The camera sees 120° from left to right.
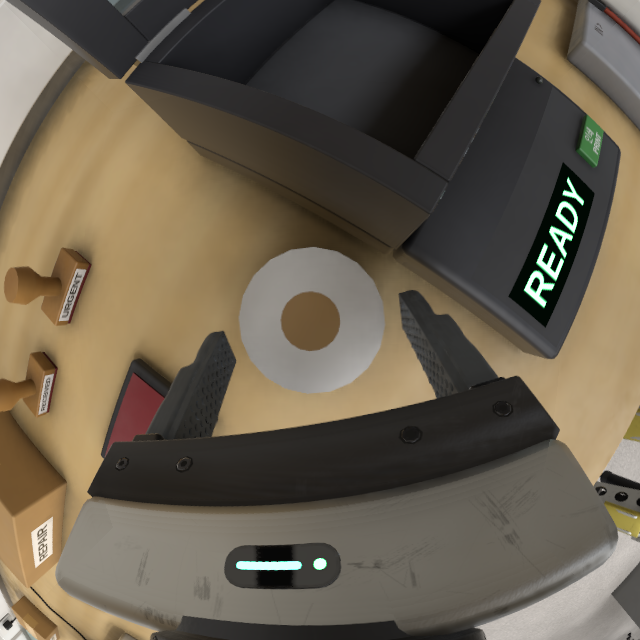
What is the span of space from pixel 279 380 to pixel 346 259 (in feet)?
0.216

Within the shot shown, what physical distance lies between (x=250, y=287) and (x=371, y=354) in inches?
2.59

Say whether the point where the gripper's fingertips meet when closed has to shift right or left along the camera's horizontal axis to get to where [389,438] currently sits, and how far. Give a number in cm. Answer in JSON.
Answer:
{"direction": "right", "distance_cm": 1.7}

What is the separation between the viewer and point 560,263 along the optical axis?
5.74 inches

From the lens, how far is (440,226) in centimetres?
15.1

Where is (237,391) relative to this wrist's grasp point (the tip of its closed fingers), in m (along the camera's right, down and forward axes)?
(-0.054, 0.045, 0.052)

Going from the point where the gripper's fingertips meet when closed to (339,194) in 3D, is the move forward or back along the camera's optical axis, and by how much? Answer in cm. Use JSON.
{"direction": "back", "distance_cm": 2.4}

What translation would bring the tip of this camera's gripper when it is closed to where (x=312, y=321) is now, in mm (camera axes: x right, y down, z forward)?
(0, -4, -10)

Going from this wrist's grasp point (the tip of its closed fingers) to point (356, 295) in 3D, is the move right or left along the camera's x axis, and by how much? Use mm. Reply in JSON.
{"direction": "right", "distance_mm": 20}

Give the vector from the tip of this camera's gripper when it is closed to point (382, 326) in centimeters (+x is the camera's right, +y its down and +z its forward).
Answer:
(3.3, -0.1, -1.2)

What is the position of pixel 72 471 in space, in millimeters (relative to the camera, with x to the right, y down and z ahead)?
(-265, 162, 224)

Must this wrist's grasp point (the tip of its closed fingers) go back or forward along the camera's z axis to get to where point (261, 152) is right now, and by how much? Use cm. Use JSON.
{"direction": "back", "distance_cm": 2.6}

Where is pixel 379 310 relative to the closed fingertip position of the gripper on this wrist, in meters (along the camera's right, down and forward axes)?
(0.031, -0.009, -0.012)

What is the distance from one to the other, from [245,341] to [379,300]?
6.7 cm

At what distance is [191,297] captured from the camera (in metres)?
0.203

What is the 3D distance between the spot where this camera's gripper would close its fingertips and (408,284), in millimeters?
78

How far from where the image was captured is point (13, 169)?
0.210m

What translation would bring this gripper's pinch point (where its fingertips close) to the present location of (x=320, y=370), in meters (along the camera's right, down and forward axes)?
(0.004, 0.020, -0.008)

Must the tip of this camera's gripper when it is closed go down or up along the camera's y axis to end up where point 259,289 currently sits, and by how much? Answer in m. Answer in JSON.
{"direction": "up", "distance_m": 0.019}

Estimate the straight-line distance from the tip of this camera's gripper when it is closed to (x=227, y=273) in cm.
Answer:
8.4
